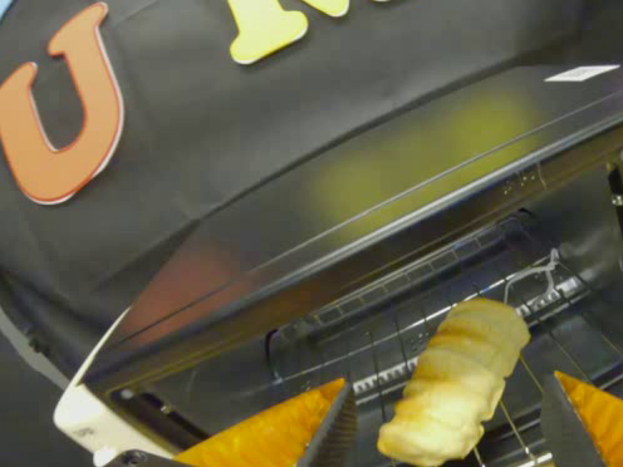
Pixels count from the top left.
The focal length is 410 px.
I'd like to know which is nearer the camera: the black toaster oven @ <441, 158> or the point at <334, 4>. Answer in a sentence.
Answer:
Between the black toaster oven @ <441, 158> and the point at <334, 4>, the one that comes first in depth is the black toaster oven @ <441, 158>.
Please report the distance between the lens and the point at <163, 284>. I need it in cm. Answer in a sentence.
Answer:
The point at <163, 284> lies at roughly 21.3 centimetres from the camera.
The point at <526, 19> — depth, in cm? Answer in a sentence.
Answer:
The point at <526, 19> is at a depth of 45.1 centimetres.
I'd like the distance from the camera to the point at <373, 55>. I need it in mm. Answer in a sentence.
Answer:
The depth of the point at <373, 55> is 495 millimetres.
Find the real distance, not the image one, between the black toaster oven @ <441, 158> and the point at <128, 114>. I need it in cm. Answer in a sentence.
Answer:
The real-world distance between the black toaster oven @ <441, 158> and the point at <128, 114> is approximately 54.4 centimetres.
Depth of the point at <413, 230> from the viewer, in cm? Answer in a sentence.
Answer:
From where the picture was taken, the point at <413, 230> is about 11.3 centimetres away.
